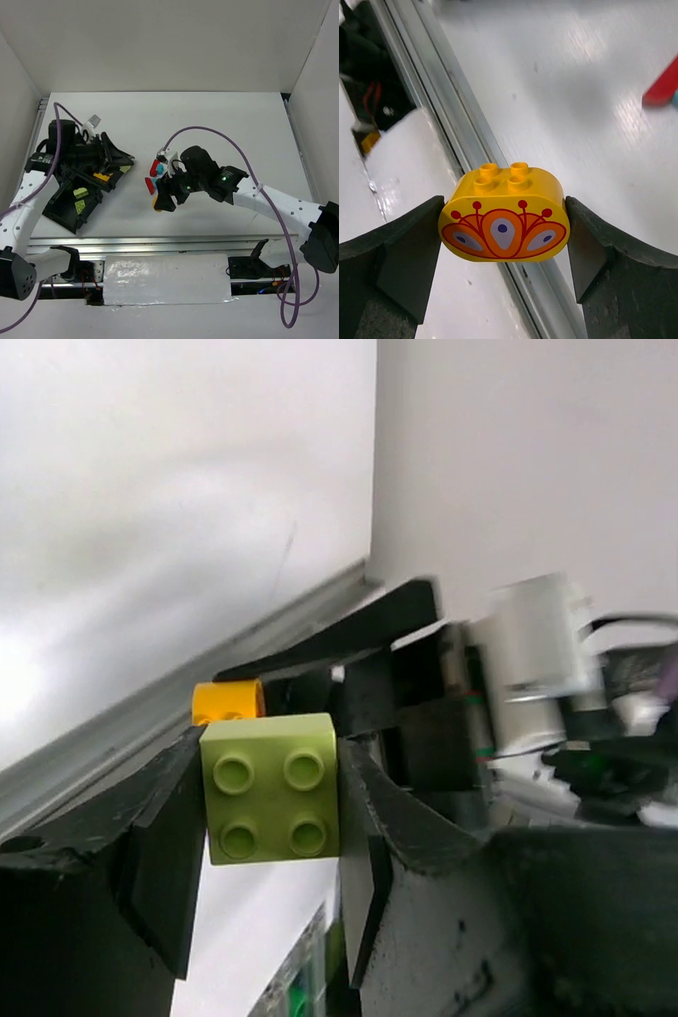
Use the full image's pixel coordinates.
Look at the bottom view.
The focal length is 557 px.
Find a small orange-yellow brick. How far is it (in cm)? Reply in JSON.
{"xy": [229, 702], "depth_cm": 27.3}
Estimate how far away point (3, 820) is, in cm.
38.4
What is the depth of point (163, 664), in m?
0.484
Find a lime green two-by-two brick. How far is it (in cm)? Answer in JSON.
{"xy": [269, 790], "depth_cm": 13.1}
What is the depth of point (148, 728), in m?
0.498
